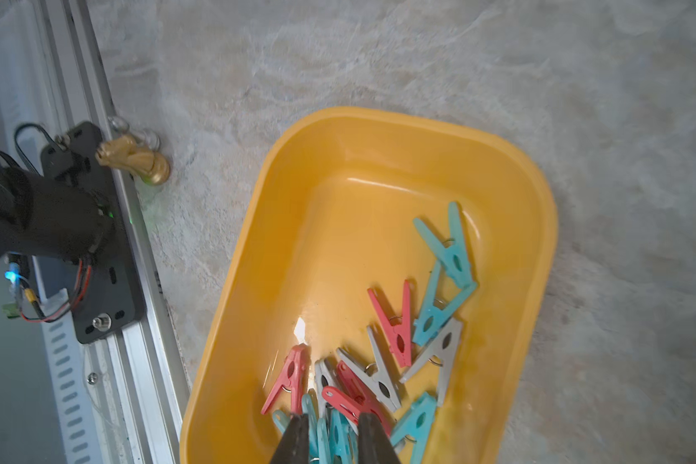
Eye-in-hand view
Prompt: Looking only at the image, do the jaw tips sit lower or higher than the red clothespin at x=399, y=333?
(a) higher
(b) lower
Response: b

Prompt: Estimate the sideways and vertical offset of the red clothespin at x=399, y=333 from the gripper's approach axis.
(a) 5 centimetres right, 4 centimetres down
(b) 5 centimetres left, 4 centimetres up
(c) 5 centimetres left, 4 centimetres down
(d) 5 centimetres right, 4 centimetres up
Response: a

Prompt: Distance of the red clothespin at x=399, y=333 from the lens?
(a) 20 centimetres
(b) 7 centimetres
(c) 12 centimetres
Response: a

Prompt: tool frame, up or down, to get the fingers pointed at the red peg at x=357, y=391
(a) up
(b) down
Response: b

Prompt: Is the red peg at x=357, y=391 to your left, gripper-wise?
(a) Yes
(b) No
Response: b

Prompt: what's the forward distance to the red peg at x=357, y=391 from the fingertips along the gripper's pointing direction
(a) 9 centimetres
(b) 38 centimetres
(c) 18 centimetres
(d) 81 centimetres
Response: a

